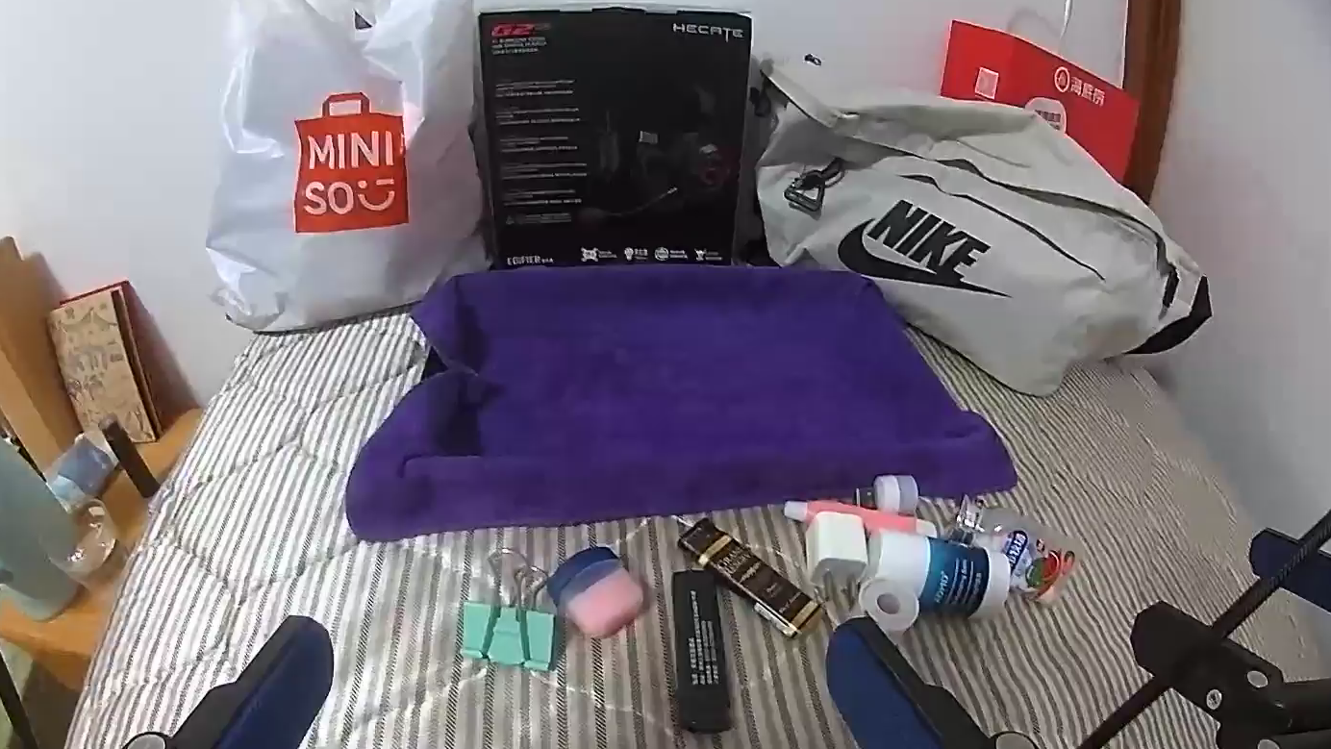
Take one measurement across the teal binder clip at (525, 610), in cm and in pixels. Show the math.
True span ≈ 3.8 cm
Edges: (470, 601), (556, 615)
Span in pixels = sqrt((556 - 470)^2 + (615 - 601)^2) = 87 px
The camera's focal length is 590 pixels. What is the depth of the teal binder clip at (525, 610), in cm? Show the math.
Distance = focal length * true span / span in pixels = 590 * 3.8 / 87 = 25.8 cm
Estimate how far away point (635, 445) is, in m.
0.34
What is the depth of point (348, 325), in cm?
46.0
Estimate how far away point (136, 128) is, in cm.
43.6
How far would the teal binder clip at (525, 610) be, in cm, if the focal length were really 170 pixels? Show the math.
Distance = focal length * true span / span in pixels = 170 * 3.8 / 87 = 7.4 cm
